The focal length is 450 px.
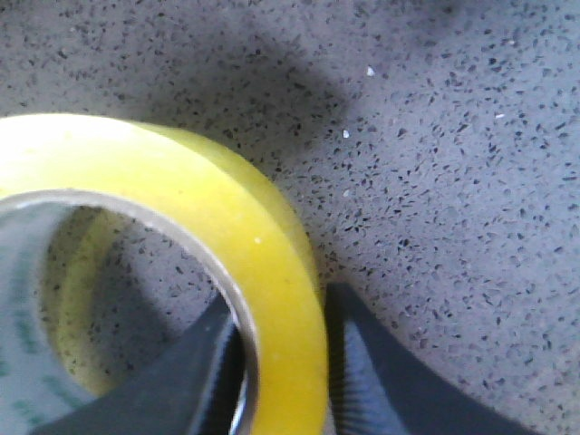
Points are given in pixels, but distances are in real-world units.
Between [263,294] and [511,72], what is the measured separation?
0.380 ft

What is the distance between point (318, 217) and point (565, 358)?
0.091 meters

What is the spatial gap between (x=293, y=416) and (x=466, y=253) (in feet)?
0.276

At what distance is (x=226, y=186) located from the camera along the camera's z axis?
0.089 m

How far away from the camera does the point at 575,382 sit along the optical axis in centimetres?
14.3

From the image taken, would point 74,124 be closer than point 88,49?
Yes

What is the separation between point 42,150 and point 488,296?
0.438 feet

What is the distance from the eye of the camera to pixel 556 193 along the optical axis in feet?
0.474

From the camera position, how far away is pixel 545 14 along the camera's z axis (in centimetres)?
14.9

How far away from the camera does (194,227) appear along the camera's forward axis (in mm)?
88

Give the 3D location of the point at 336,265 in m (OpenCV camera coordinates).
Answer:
(0.017, 0.020, 0.154)

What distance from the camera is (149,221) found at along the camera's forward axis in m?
0.088

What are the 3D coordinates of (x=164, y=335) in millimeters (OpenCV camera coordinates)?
(-45, 47, 163)

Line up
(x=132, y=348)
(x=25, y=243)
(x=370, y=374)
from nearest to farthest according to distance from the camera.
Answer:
(x=370, y=374), (x=25, y=243), (x=132, y=348)

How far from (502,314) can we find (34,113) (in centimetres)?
18.4

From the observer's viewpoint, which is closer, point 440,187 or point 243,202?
point 243,202

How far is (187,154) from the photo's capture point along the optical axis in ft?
0.287

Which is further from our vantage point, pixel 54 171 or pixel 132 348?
pixel 132 348

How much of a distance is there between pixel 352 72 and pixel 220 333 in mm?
105

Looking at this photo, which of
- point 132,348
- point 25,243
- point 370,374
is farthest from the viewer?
point 132,348

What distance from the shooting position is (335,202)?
0.155m

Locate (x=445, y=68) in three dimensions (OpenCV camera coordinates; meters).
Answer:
(0.053, -0.047, 0.151)

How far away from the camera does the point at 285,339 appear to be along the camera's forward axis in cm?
9.2
